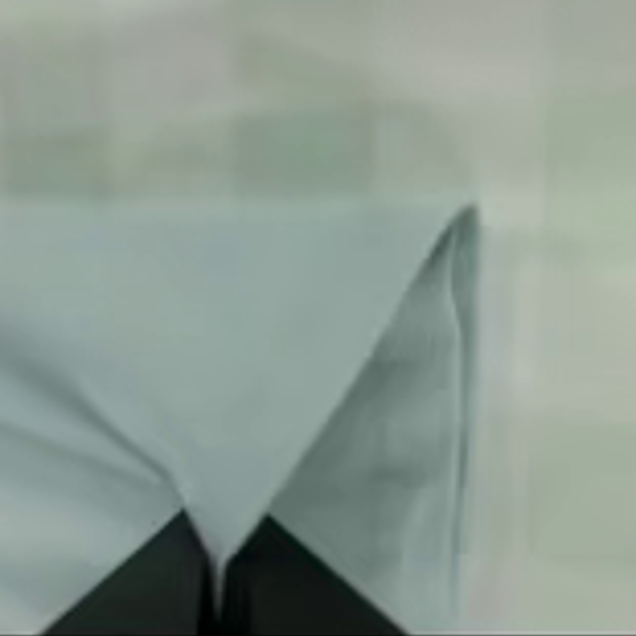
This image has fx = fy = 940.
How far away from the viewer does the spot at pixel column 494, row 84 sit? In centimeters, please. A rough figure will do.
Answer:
23 cm from the camera.
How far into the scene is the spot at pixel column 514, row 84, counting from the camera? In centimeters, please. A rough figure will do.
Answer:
It's about 23 cm away.
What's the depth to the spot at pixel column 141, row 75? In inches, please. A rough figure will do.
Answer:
Approximately 11 in.
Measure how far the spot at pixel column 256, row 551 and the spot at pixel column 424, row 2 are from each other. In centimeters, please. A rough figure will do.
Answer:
It comes to 14 cm.
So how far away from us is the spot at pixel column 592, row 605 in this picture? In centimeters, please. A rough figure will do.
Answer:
The spot at pixel column 592, row 605 sits about 25 cm away.
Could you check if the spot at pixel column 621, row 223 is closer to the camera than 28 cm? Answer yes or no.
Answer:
yes
